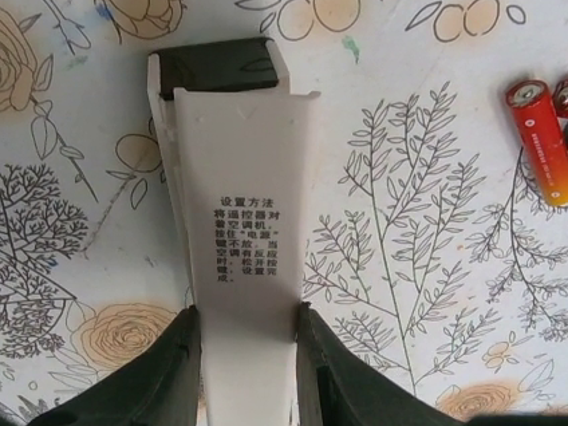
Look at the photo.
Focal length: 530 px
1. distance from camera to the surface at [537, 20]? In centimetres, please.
13.6cm
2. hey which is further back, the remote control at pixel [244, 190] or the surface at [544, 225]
the surface at [544, 225]
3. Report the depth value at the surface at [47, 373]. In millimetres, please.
187mm
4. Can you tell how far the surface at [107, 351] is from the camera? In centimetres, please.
18.5cm
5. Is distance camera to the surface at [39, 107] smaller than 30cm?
yes
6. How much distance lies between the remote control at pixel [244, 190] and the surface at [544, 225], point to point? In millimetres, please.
119mm
